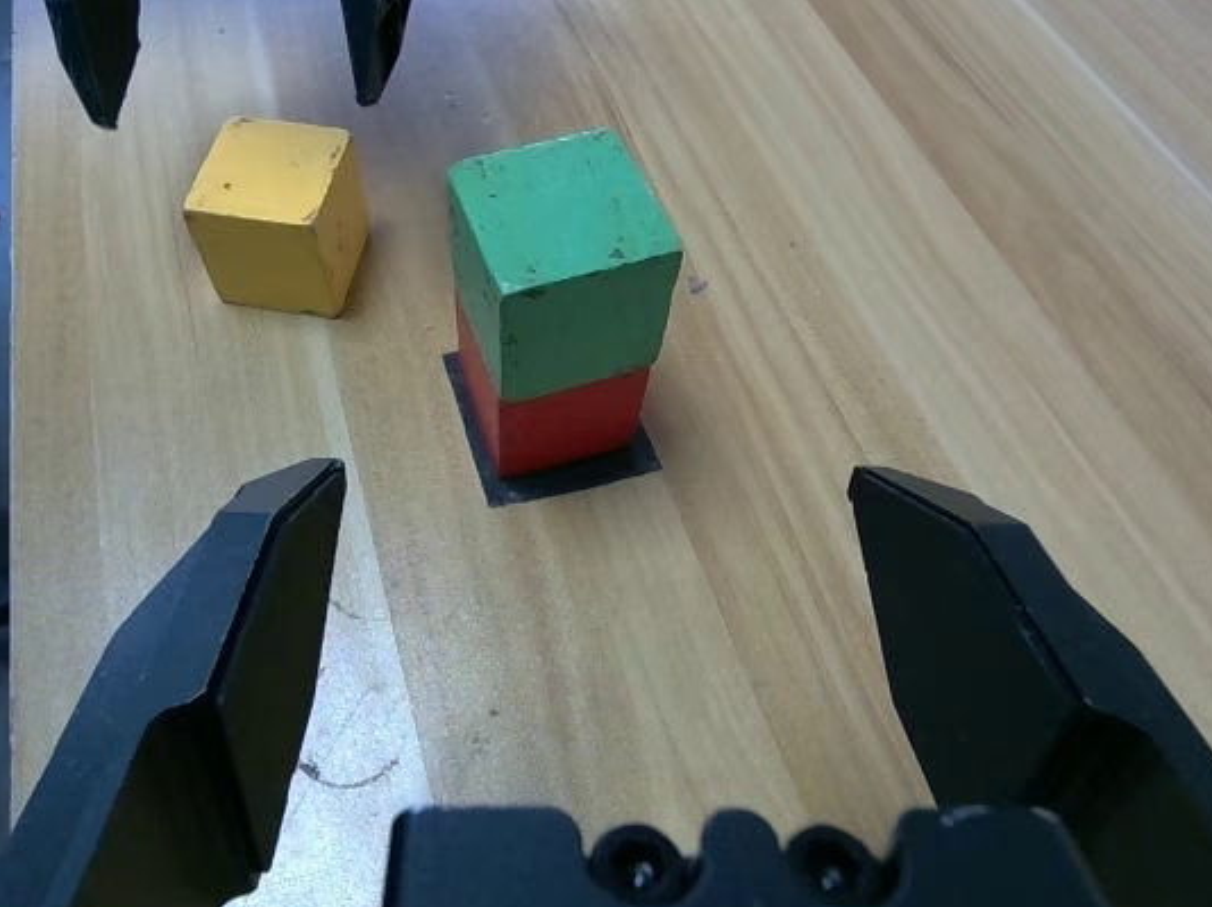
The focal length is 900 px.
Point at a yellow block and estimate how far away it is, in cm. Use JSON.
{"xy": [275, 214], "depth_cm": 24.3}
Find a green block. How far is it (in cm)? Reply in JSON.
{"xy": [564, 236], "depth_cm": 18.4}
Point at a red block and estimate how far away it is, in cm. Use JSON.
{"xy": [552, 429], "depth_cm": 22.9}
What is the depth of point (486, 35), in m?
0.348
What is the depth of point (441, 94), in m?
0.330
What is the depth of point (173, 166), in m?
0.307
